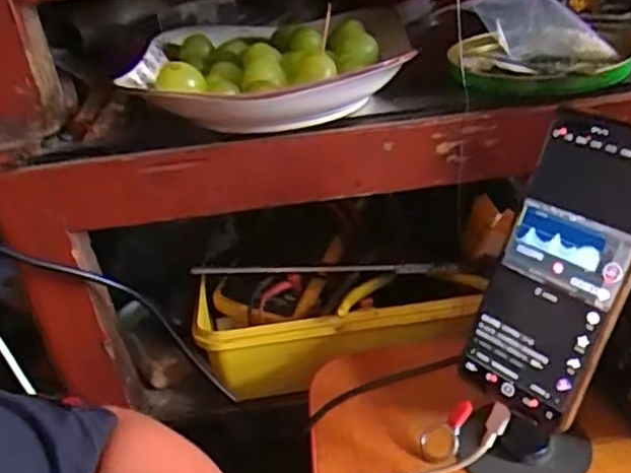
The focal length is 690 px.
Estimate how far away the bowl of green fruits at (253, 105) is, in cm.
49.0
